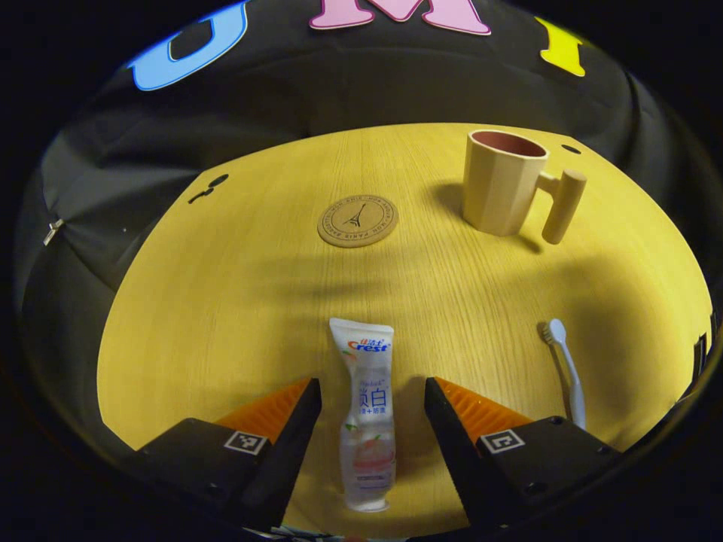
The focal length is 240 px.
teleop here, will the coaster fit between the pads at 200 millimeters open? yes
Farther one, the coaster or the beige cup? the coaster
